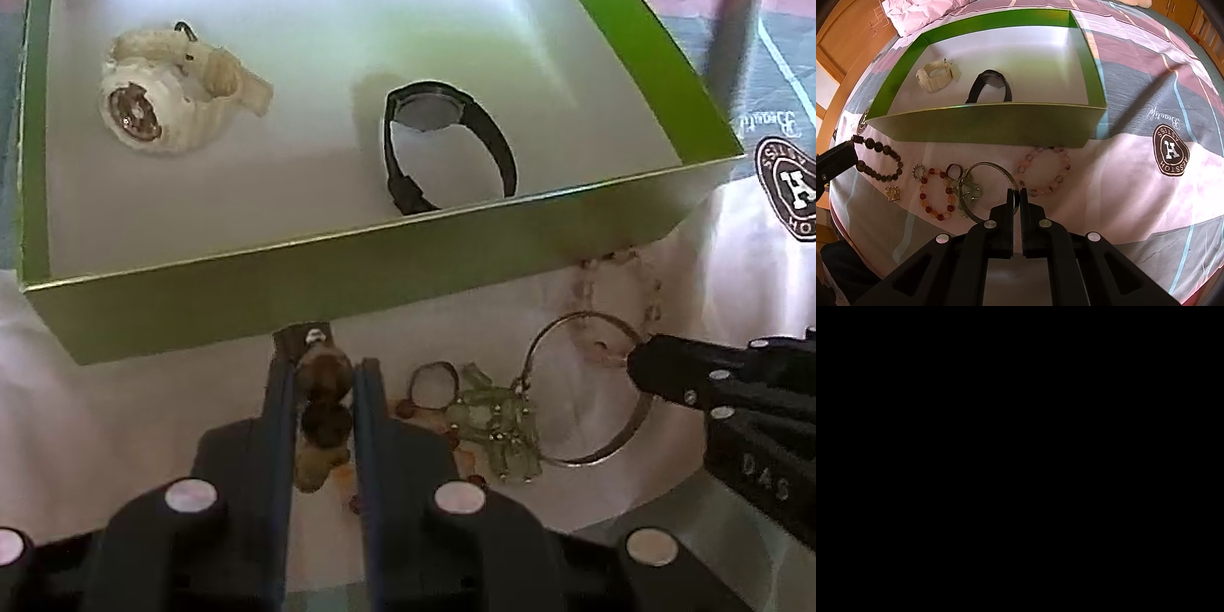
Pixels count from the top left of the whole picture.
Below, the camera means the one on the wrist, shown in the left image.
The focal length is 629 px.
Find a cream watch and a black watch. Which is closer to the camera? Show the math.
Cream watch: pixel (168, 94), depth ~ 24.4 cm
Black watch: pixel (448, 153), depth ~ 29.2 cm
Depths: 24.4 < 29.2
Answer: cream watch
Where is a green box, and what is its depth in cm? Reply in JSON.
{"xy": [219, 308], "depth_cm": 20.3}
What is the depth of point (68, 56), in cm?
29.3
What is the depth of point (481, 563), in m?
0.066
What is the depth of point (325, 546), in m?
0.200
